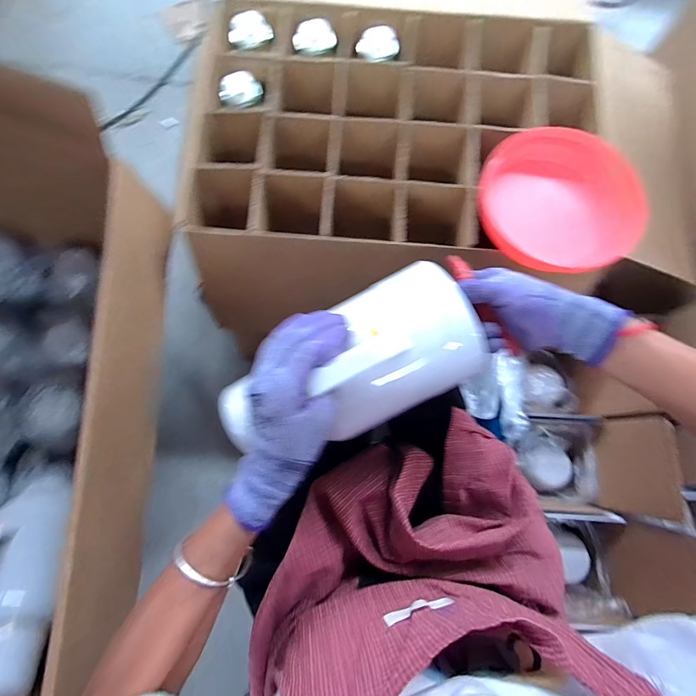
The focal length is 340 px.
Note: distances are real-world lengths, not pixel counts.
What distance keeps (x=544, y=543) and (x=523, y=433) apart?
15.8 cm

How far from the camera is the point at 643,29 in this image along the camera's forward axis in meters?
1.234

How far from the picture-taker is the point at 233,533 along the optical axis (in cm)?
26.7

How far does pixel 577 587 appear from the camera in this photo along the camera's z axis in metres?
0.550

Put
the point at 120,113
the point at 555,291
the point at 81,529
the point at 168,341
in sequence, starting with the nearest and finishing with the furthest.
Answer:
1. the point at 555,291
2. the point at 81,529
3. the point at 168,341
4. the point at 120,113

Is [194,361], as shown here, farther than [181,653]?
Yes

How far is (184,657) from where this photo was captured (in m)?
0.265

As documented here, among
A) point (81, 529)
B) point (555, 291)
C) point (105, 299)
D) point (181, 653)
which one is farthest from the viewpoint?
point (105, 299)

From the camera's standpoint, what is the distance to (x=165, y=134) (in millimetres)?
1081

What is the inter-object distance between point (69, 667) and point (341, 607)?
27.7cm

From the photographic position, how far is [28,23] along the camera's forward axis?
1.284 meters

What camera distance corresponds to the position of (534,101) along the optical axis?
59.0cm

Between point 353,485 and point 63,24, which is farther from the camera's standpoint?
point 63,24

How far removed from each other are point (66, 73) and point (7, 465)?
1252 millimetres

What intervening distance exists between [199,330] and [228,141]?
46.9cm

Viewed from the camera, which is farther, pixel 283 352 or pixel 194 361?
pixel 194 361

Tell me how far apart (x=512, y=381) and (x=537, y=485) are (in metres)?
0.195

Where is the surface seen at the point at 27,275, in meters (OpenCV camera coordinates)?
(-0.615, -0.138, 0.657)

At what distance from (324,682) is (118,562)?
0.973 feet

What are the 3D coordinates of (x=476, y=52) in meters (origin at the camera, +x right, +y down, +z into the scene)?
(0.233, -0.538, 0.623)

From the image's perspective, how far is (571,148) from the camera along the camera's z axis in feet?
1.697

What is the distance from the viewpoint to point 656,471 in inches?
18.85

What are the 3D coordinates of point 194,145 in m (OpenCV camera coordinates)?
(-0.265, -0.349, 0.592)
